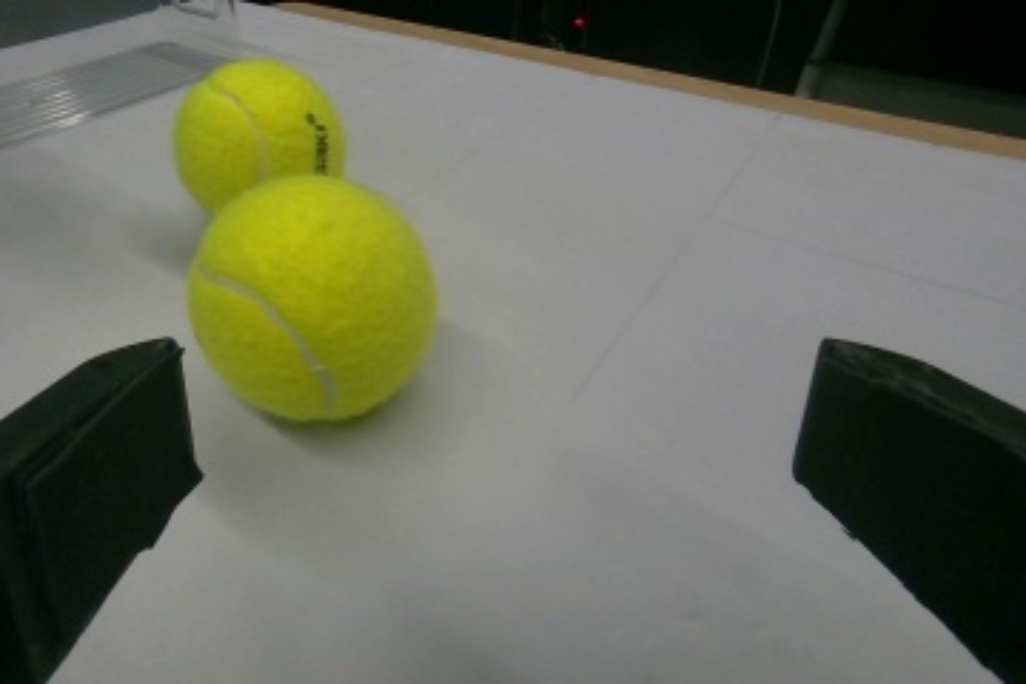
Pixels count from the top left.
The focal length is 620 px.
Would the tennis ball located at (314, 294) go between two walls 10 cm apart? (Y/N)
Y.
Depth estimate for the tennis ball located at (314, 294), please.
14.0 cm.
